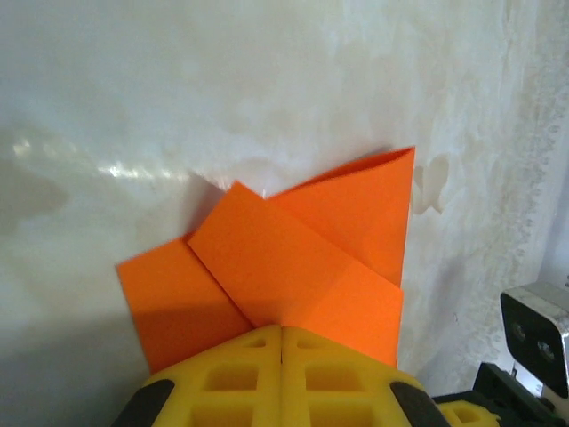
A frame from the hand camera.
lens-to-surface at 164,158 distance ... 0.062 metres
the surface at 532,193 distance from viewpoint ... 0.365 metres
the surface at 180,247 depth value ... 0.068 metres
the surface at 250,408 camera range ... 0.058 metres
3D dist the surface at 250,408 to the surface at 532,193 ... 0.414 metres
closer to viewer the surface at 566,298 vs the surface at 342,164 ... the surface at 342,164
